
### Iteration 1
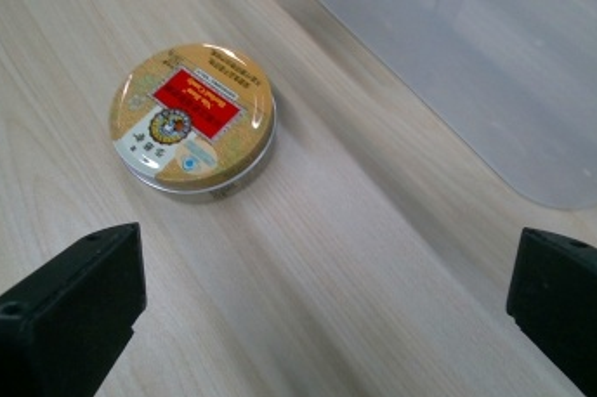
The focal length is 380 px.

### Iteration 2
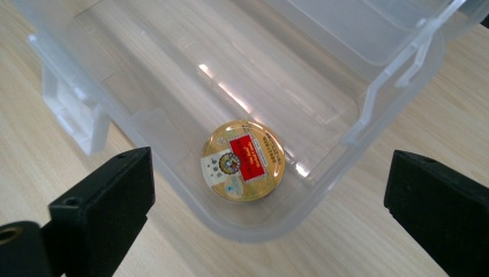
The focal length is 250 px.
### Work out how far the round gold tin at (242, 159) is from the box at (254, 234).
0.066 m

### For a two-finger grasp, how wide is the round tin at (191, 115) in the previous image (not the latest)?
0.070 m

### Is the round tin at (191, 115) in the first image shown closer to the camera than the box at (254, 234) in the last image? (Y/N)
Y

